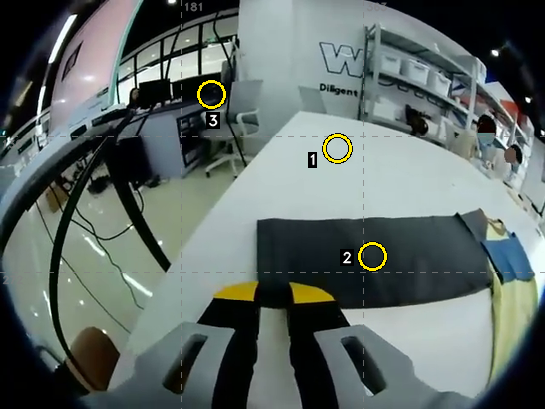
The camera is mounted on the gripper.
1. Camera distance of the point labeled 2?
Looks like 5.8 inches.
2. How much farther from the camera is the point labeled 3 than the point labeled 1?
Just about 58.7 inches.
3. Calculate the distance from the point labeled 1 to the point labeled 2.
~11.5 inches
